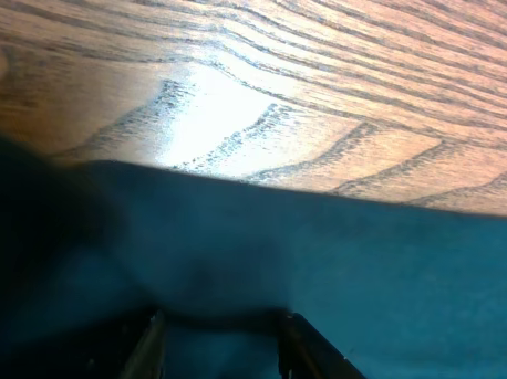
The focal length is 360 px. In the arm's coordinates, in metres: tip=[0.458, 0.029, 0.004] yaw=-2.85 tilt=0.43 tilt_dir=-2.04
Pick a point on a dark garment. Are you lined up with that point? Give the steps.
Dark garment: at (26, 248)
Where the gripper would land: (209, 306)
Offset right in the image: about -0.048 m
Offset up in the image: about 0.022 m
Image right, in the arm's axes = (cos(yaw), sin(yaw)) = (cos(-2.85), sin(-2.85)) = (-0.958, -0.287)
Image up, in the arm's axes = (-sin(yaw), cos(yaw)) = (0.287, -0.958)
Move = offset right * image right + offset up * image up = -0.048 * (-0.958, -0.287) + 0.022 * (0.287, -0.958) = (0.052, -0.007) m
New position = tip + move = (0.458, 0.029) + (0.052, -0.007) = (0.510, 0.022) m
Length of the move = sqrt(0.052^2 + (-0.007)^2) = 0.052 m
Lined up (within 0.02 m)? 0.052 >= 0.02, so no
